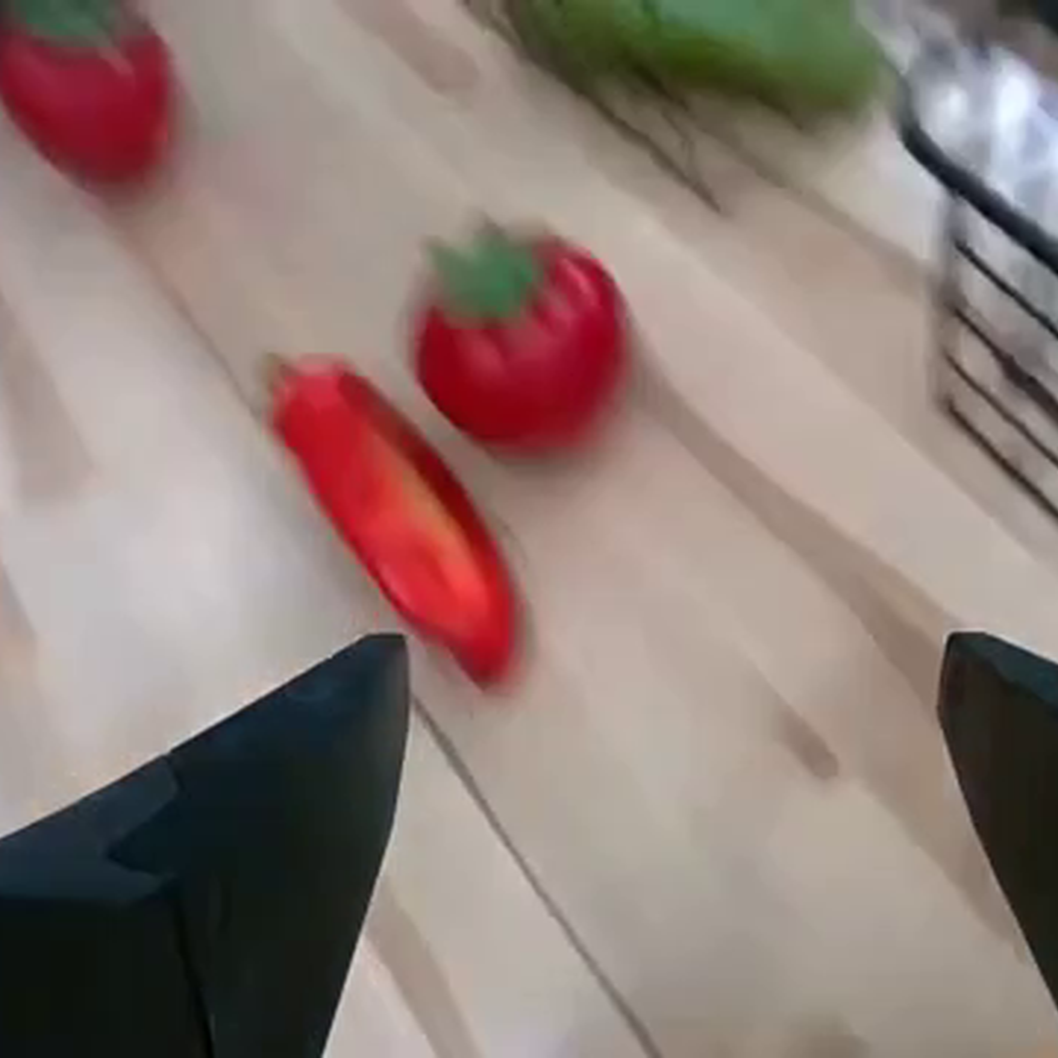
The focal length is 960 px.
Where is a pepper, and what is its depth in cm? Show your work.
Location: (389, 495)
Edge pixels: (351, 546), (452, 473)
Size in pixels = sqrt((452 - 351)^2 + (546 - 473)^2) = 125 px
Actual size ≈ 3.9 cm
Distance from the camera = focal length * actual size / size in pixels = 960 * 3.9 / 125 = 30.0 cm
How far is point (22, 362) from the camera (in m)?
0.375
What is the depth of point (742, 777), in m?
0.267
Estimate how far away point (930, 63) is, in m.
0.391
